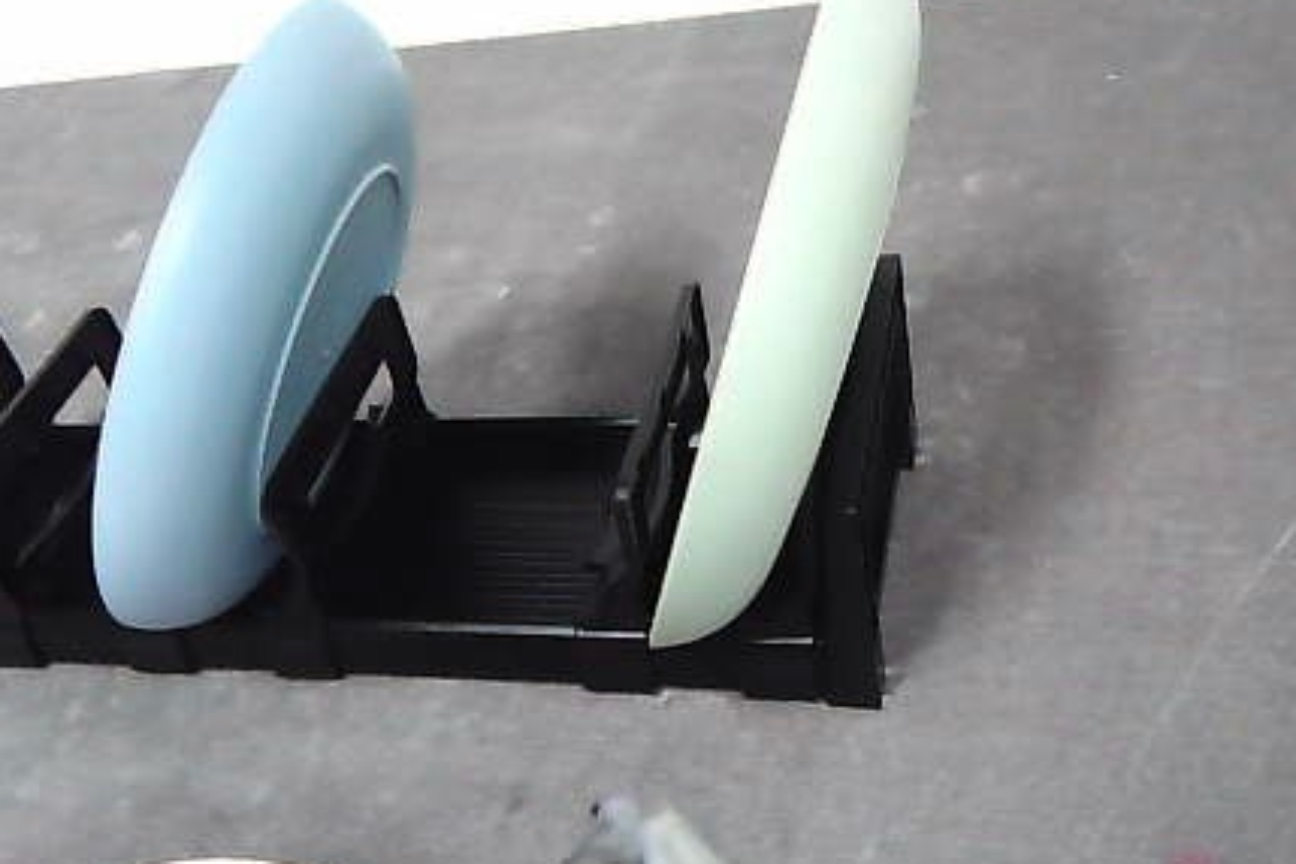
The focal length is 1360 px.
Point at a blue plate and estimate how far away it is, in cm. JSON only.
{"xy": [279, 243], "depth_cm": 34.3}
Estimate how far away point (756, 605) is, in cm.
39.9
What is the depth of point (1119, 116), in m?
0.596
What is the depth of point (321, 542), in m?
0.437
